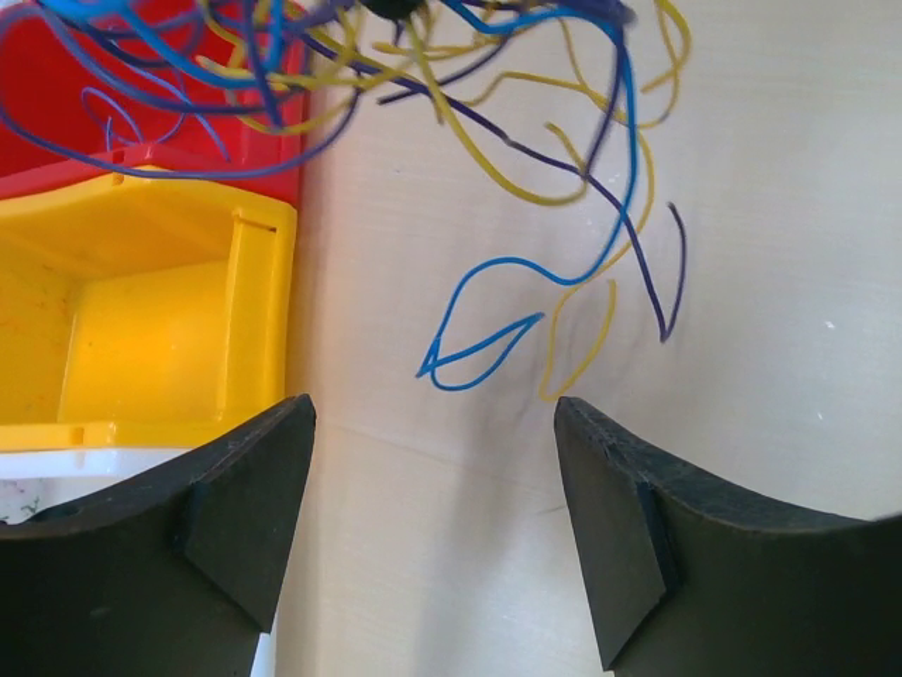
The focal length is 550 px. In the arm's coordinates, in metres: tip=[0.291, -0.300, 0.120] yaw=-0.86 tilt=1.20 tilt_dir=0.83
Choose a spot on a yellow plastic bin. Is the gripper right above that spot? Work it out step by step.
Yellow plastic bin: at (145, 288)
Spot straight below the gripper: (515, 446)
Gap right in the picture ≈ -0.215 m
Gap up in the picture ≈ 0.099 m
Picture right, in the arm's axes = (cos(yaw), sin(yaw)) = (cos(-0.86), sin(-0.86)) = (0.652, -0.758)
Picture up, in the arm's axes = (-sin(yaw), cos(yaw)) = (0.758, 0.652)
Move = gap right × picture right + gap up × picture up = -0.215 × (0.652, -0.758) + 0.099 × (0.758, 0.652) = (-0.065, 0.228) m
New position = tip + move = (0.291, -0.300) + (-0.065, 0.228) = (0.226, -0.072) m
Distance to move = √((-0.065)² + 0.228²) = 0.237 m
Lined up (within 0.02 m)? 0.237 ≥ 0.02, so no
